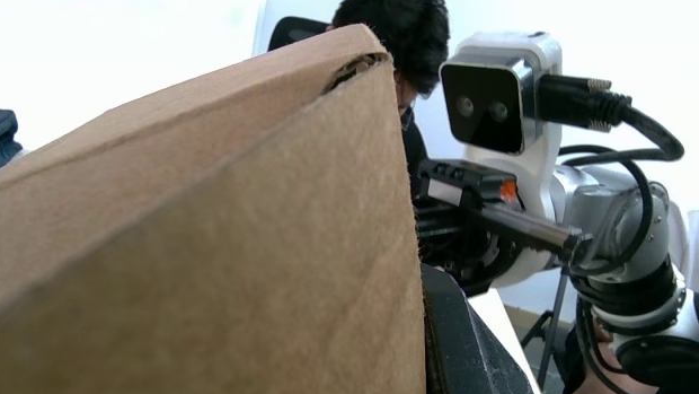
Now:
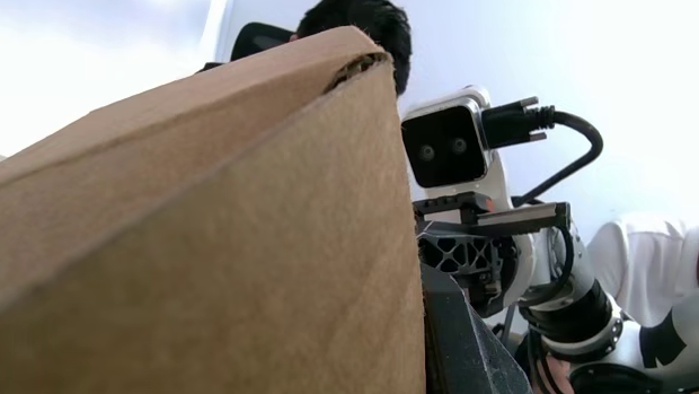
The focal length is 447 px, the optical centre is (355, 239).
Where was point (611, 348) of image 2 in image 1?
[675, 321]
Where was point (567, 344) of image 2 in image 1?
[624, 317]
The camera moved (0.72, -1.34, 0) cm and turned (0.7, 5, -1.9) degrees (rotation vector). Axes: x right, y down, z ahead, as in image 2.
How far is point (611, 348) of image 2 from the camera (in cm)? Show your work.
In image 1: (675, 321)
Lens distortion: small
With the camera's turn undone = (675, 321) rotated by (-0.7, -5, 1.9) degrees = (617, 331)
Shift in y = 331 − 348 = -17 px
Pixels from centre = 331 − 239 = 92 px
Depth = (focal length × move down − pixels from centre × move ahead) ÷ shift = (447 × (-1.34) − 92 × 0) ÷ (-17) = (-598.98 − 0) ÷ (-17) = -598.98 ÷ (-17) = 35.2 cm
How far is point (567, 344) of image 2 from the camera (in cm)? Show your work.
In image 1: (624, 317)
Lens distortion: small
With the camera's turn undone = (624, 317) rotated by (-0.7, -5, 1.9) degrees = (571, 327)
Shift in y = 327 − 344 = -17 px
Pixels from centre = 327 − 239 = 88 px
Depth = (focal length × move down − pixels from centre × move ahead) ÷ shift = (447 × (-1.34) − 88 × 0) ÷ (-17) = (-598.98 − 0) ÷ (-17) = -598.98 ÷ (-17) = 35.2 cm
